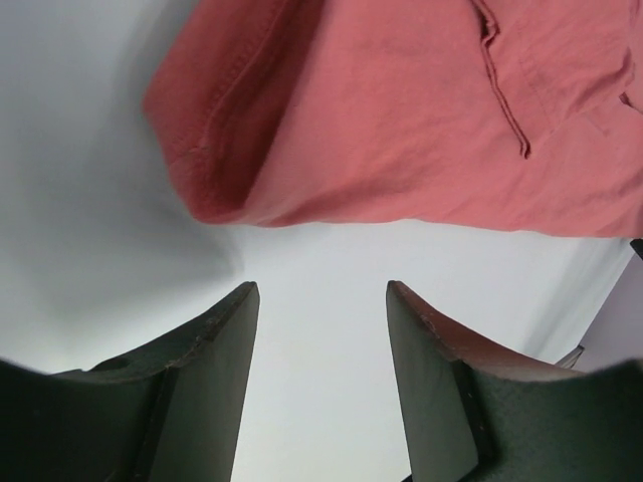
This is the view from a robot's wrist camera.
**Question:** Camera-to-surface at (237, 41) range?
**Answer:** I'd estimate 11.0 cm.

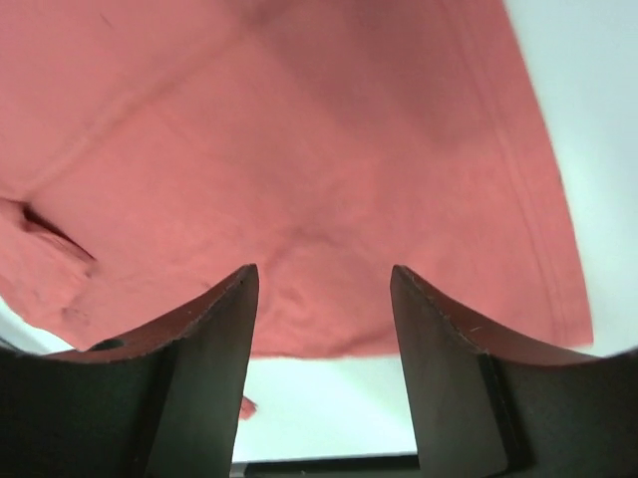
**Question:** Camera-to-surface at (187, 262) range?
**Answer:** I'd estimate 33.6 cm.

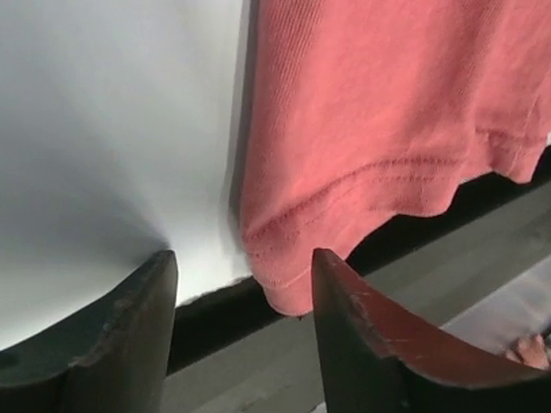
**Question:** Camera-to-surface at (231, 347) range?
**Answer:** I'd estimate 20.0 cm.

